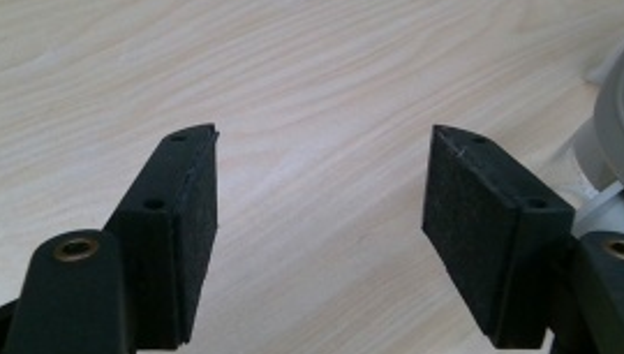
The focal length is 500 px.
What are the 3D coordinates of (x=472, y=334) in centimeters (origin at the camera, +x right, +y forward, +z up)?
(7.0, 22.3, -6.8)

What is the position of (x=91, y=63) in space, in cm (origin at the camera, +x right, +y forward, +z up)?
(-11.9, 26.4, 6.1)

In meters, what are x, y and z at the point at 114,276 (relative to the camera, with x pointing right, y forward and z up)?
(-0.027, 0.067, -0.013)

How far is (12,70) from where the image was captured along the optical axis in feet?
0.83

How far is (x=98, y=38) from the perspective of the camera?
0.901 ft

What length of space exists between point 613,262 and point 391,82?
0.771ft

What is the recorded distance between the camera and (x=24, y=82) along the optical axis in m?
0.25

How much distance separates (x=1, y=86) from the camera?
24.6 cm

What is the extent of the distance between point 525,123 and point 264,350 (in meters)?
0.20

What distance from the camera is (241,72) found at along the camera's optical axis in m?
0.28

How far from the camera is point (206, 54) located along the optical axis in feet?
0.93

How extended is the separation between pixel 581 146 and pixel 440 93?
116 mm

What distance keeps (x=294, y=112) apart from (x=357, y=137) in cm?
3.6

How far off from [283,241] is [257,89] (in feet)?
0.30

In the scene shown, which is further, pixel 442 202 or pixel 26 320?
pixel 442 202

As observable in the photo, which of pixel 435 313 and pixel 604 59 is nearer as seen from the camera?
pixel 435 313

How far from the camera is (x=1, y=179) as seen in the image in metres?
0.22

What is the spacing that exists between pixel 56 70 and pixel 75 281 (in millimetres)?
229

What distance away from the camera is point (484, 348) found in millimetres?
220

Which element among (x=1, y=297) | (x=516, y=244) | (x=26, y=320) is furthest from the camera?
(x=1, y=297)

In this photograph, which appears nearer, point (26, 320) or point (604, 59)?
point (26, 320)

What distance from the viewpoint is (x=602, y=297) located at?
0.221ft

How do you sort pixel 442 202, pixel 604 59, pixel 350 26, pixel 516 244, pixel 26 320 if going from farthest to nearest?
pixel 604 59
pixel 350 26
pixel 442 202
pixel 516 244
pixel 26 320
